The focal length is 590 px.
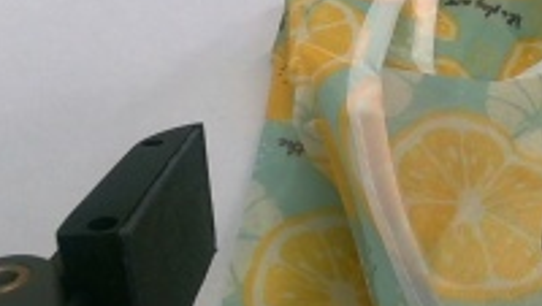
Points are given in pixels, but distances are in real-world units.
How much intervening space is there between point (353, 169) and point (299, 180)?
56mm

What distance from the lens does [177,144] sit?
0.100 meters

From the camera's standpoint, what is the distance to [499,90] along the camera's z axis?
16.3 centimetres

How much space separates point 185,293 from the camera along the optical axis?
0.097 m

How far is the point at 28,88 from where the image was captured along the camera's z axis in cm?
20.1

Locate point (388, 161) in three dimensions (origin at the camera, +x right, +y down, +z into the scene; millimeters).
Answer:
(24, 2, 117)

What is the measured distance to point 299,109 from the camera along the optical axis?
170 millimetres

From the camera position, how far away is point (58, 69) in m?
0.207

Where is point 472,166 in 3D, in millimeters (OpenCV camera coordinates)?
(52, 3, 147)

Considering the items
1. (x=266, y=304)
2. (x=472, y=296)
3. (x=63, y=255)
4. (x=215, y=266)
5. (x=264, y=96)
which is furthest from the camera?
(x=264, y=96)

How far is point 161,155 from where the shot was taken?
96 mm

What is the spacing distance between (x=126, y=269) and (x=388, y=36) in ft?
0.307

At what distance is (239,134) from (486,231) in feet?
0.300

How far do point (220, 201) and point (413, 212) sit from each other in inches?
2.71

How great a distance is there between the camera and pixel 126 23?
222 millimetres

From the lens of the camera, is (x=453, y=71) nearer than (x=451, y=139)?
No

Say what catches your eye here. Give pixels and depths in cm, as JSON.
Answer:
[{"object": "bag", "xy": [445, 196], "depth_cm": 14.1}]

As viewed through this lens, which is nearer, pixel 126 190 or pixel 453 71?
pixel 126 190
